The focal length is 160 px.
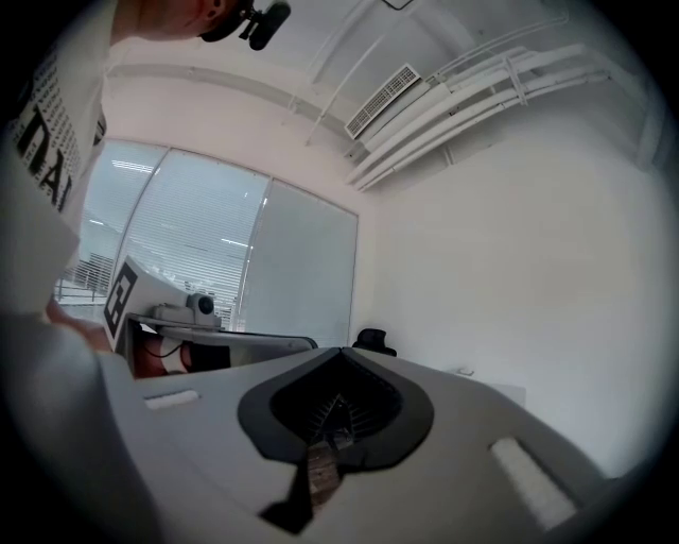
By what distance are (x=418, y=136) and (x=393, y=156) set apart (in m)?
0.341

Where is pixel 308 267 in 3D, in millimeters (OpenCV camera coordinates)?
(-317, -25, 1544)

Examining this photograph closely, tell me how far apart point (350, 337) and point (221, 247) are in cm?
155.6

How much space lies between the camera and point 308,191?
1636 mm

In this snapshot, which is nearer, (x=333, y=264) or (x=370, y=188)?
(x=333, y=264)

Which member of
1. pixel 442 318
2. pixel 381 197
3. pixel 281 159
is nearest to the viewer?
pixel 442 318

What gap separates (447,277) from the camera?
1221 millimetres

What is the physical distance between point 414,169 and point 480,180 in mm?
865

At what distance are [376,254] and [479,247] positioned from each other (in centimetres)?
120.1

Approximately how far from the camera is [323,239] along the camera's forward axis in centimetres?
167.4

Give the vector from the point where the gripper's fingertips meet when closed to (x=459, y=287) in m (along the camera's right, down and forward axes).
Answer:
(0.963, 0.088, 1.005)

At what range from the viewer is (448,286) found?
119.8 cm

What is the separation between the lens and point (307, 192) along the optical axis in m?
1.634

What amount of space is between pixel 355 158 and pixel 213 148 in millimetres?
1771

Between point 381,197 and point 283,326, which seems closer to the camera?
point 283,326

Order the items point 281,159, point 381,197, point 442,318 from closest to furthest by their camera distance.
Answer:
point 442,318
point 281,159
point 381,197

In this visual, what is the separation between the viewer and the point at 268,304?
130.2cm

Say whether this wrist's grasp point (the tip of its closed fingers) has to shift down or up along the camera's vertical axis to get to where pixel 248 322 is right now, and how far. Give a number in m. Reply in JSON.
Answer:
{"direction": "down", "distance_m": 0.384}

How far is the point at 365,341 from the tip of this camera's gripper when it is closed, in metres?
1.617

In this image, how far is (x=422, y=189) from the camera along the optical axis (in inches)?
61.44

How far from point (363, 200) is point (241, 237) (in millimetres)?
1582

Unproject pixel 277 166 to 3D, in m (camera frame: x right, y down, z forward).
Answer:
(-0.675, -1.105, 1.477)

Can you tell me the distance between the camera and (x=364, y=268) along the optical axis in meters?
1.936

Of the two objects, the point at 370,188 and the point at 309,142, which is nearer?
the point at 309,142

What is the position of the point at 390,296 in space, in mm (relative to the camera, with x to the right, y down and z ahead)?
(554, 300, 1710)

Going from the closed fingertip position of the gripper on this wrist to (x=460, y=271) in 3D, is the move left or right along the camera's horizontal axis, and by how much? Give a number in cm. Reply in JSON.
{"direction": "right", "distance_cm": 98.5}

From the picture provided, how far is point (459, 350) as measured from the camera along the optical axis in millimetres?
995
